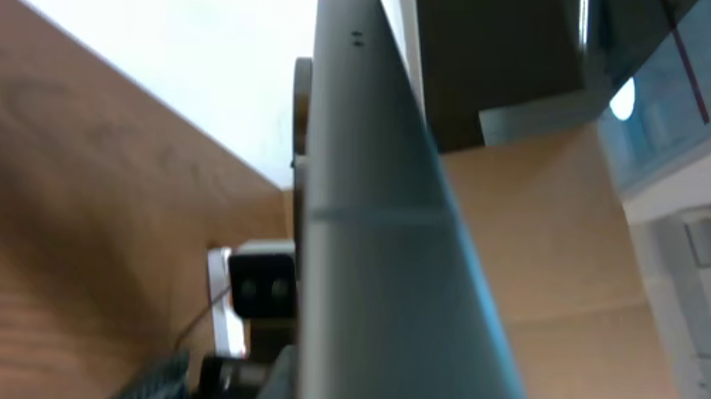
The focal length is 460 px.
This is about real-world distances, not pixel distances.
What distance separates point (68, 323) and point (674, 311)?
3.909 metres

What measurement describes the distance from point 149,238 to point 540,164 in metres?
0.873

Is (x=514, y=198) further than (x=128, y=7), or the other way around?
(x=514, y=198)

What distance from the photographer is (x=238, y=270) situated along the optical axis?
9.86 inches

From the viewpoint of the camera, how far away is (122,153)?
56.4 cm

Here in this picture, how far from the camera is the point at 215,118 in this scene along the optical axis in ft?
2.526

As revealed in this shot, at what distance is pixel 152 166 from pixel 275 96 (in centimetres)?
21.7

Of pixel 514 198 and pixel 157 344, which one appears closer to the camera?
pixel 157 344

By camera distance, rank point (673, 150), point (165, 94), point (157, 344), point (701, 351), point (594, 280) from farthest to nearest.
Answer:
point (701, 351) → point (673, 150) → point (594, 280) → point (165, 94) → point (157, 344)

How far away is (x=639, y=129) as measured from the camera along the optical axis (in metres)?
3.416

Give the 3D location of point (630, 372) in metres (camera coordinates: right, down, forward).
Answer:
(0.579, 0.365, 0.956)

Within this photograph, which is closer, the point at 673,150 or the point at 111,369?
the point at 111,369

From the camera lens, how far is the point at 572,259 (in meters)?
1.026

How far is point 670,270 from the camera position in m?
3.346

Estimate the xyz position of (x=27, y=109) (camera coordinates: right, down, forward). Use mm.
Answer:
(-310, -85, 429)

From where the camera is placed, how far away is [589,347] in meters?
0.983

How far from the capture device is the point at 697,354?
3139 mm

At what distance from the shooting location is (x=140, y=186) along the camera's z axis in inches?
23.17

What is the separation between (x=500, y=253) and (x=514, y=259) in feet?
0.110

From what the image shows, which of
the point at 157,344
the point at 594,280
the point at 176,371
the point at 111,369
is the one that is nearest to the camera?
the point at 176,371

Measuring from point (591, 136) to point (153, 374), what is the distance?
3.577ft

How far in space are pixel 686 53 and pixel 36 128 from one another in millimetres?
3787

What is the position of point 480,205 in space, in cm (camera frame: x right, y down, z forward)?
(29.9, 1.6, 110.2)
